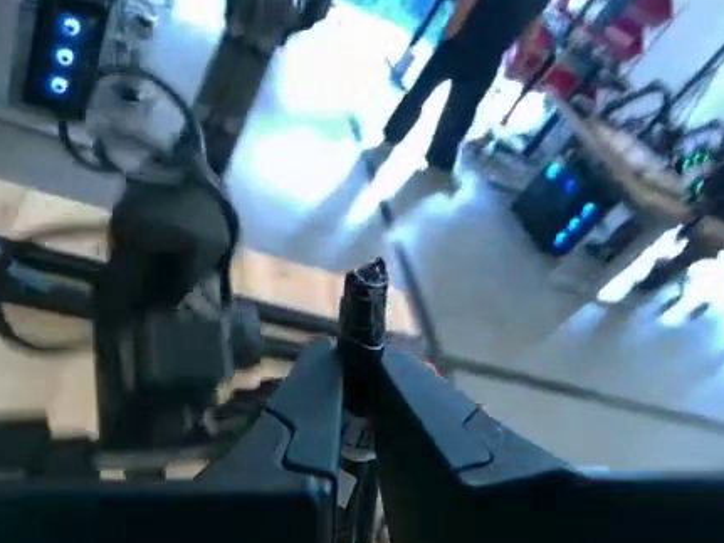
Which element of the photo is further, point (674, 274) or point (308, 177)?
point (674, 274)

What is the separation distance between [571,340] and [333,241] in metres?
1.301

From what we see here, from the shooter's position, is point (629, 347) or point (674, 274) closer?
point (629, 347)

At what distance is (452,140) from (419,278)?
103.9 cm

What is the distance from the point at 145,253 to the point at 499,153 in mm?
3766

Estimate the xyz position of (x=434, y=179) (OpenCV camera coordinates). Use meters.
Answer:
(0.413, -0.539, 3.237)

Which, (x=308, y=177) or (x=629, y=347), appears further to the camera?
(x=629, y=347)

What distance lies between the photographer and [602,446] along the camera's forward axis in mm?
2263

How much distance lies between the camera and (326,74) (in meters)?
3.520

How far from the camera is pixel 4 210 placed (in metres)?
0.573

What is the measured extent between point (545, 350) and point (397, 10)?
7.838ft

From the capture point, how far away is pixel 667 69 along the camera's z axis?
336.4 centimetres

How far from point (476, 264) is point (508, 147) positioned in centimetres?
132.6

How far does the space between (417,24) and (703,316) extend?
2.732 m

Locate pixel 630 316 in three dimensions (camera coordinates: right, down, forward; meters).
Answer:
(1.537, 0.262, 3.269)

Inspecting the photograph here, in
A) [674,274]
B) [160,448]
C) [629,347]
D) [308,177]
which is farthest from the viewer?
[674,274]

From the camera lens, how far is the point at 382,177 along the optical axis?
2921mm

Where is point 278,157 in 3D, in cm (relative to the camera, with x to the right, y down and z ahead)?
(-39.7, -53.4, 253.1)

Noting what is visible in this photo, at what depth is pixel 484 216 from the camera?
10.613ft

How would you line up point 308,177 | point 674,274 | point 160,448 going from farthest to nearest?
point 674,274 → point 308,177 → point 160,448

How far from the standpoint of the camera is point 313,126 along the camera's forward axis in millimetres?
2921

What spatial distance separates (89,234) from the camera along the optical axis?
610mm

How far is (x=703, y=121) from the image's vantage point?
3435 mm
